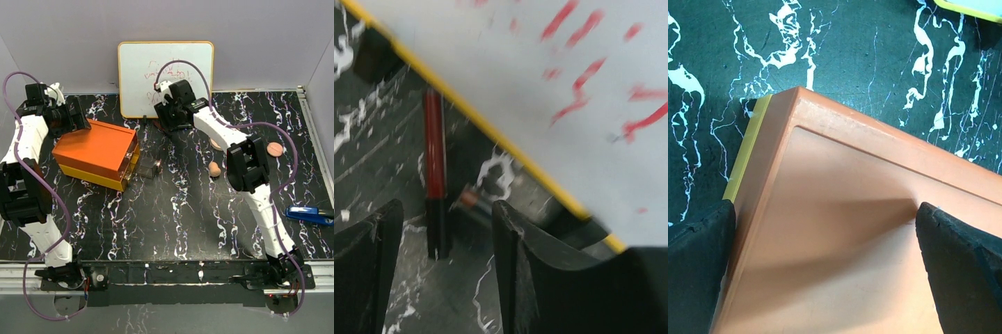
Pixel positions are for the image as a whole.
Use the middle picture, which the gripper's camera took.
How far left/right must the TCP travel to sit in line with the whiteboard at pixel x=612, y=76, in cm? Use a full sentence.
Lining my fingers up with the whiteboard at pixel x=612, y=76 takes a sideways move of 6.5 centimeters right.
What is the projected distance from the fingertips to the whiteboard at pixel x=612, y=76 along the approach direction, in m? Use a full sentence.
Along the gripper's pointing direction, the whiteboard at pixel x=612, y=76 lies ahead of the fingertips by 0.016 meters.
